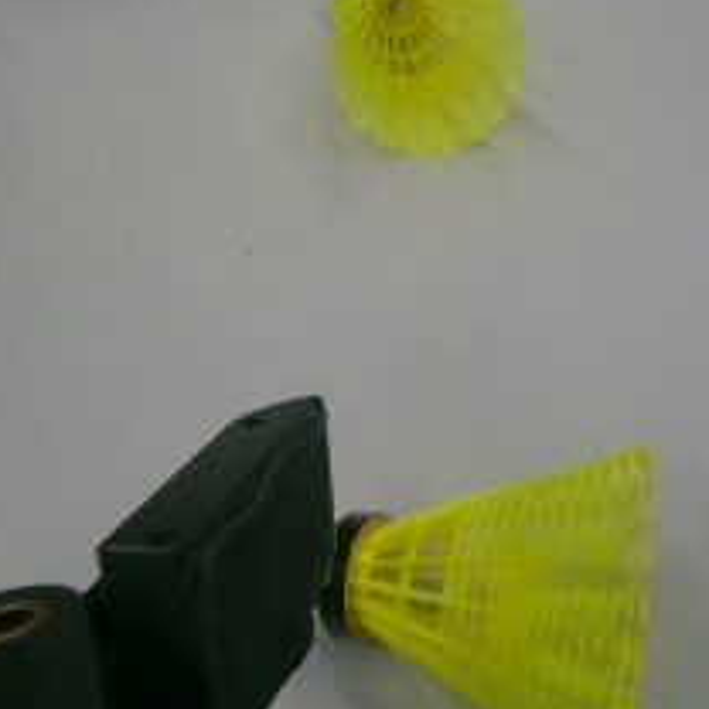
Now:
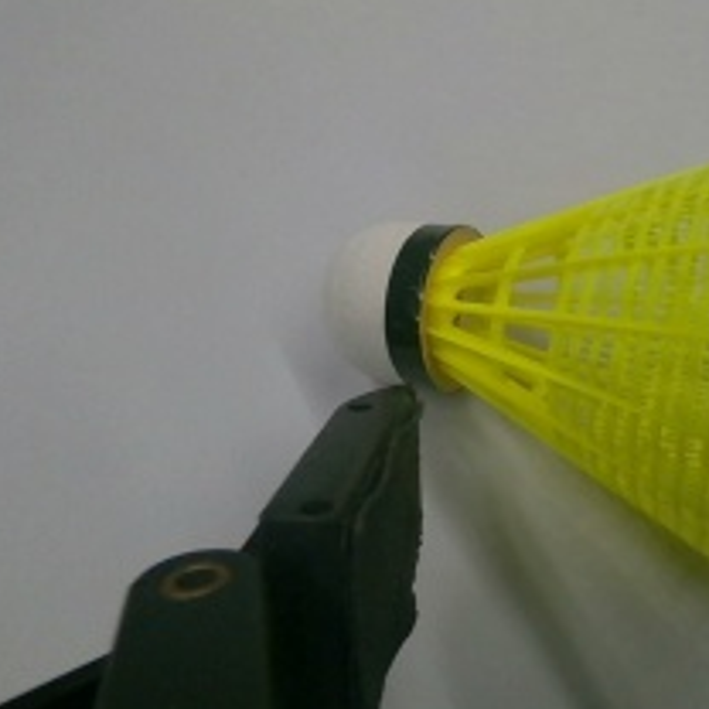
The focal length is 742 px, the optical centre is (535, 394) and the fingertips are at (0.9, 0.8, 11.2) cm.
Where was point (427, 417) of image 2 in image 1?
[345, 660]
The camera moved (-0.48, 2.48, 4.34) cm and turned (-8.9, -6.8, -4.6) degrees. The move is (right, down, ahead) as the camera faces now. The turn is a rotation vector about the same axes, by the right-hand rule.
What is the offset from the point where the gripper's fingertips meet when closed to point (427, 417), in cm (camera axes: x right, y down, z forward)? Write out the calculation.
In image 1: (345, 660)
Lens distortion: small
Corrected for the turn = (345, 660) rotated by (8.9, 6.8, 4.6) degrees = (427, 520)
Disparity in y = 520 - 417 = 103 px
Pixels from centre = 520 - 394 = 126 px
Depth = (focal length · move down - pixels from centre · move ahead) / disparity = (742 · 2.48 - 126 · 4.34) / 103 = (1840.16 - 546.84) / 103 = 1293.32 / 103 = 12.6 cm
Right of the camera = (x - centre x) · depth / focal length = (427 - 535) · 12.6 / 742 = -1.8 cm
Down from the camera = (y - centre y) · depth / focal length = (417 - 394) · 12.6 / 742 = 0.4 cm
Offset = (right, down, depth) - fingertips = (-1.8, 0.4, 12.6) - (0.9, 0.8, 11.2) = (-2.7, -0.4, 1.4) cm
Between the fingers? maybe
